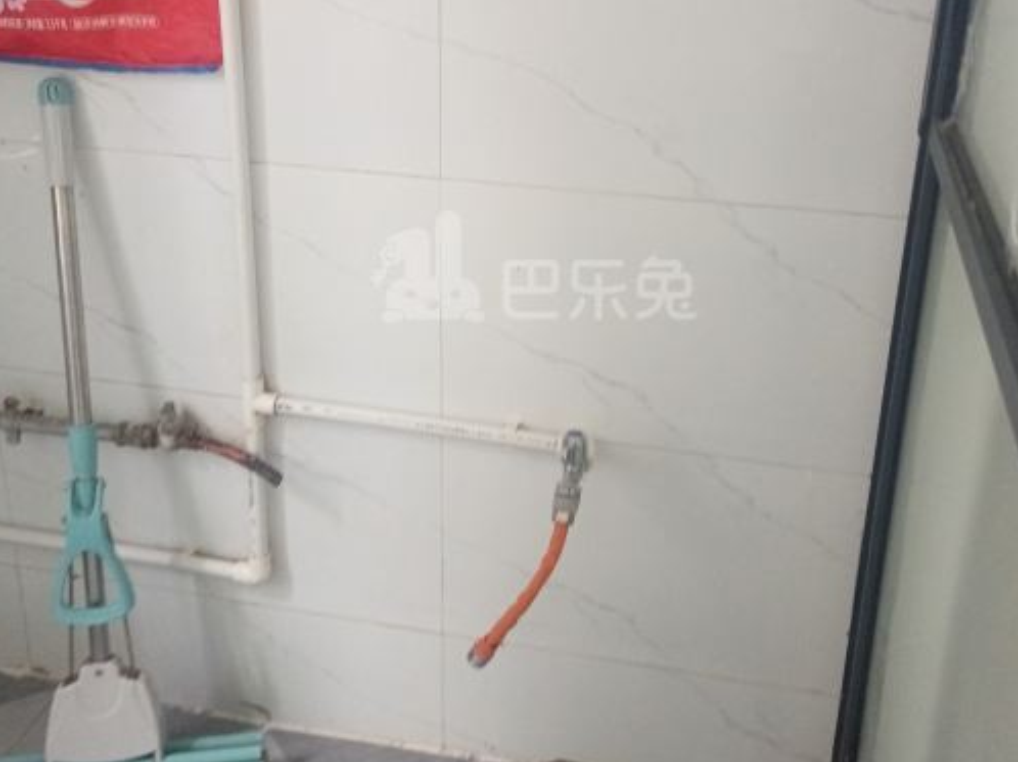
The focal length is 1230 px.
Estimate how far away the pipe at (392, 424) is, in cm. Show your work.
Opposite edges: (253, 402), (566, 443)
Real size ≈ 36.7 cm
Size in pixels = √((566 − 253)² + (443 − 402)²) = 316 px
Distance from the camera = focal length × real size / size in pixels = 1230 × 36.7 / 316 = 142.9 cm
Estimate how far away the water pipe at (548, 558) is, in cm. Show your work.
Opposite edges: (584, 433), (481, 669)
Real size ≈ 29.5 cm
Size in pixels = √((584 − 481)² + (669 − 433)²) = 257 px
Distance from the camera = focal length × real size / size in pixels = 1230 × 29.5 / 257 = 141.2 cm
